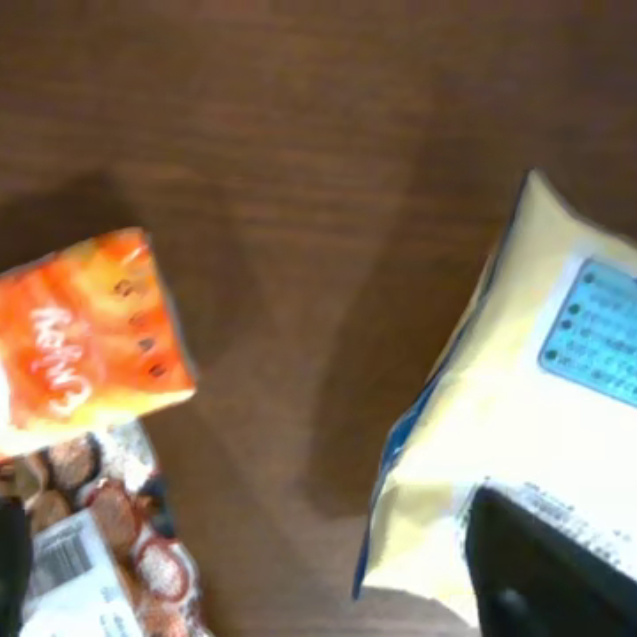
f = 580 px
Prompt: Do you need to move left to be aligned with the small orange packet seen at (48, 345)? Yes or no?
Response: yes

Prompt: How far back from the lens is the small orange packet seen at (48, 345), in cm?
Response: about 16.2 centimeters

